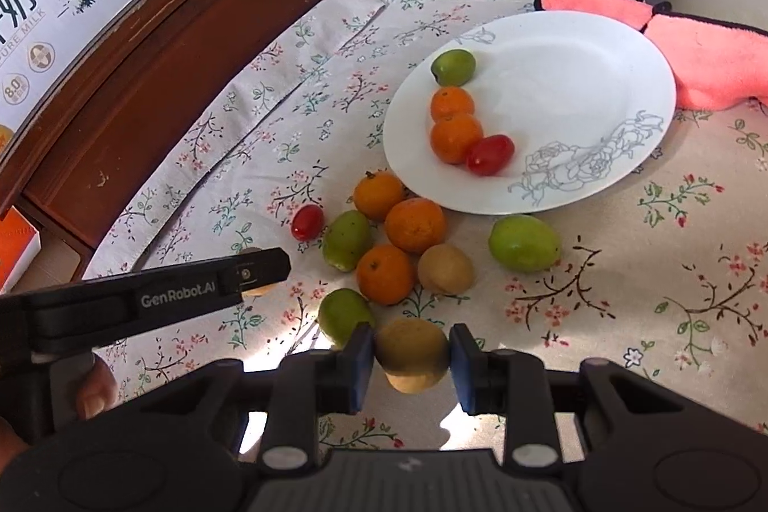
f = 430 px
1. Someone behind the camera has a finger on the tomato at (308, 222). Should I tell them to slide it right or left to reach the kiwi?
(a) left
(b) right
b
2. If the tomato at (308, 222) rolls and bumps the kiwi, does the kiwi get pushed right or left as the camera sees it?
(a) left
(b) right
b
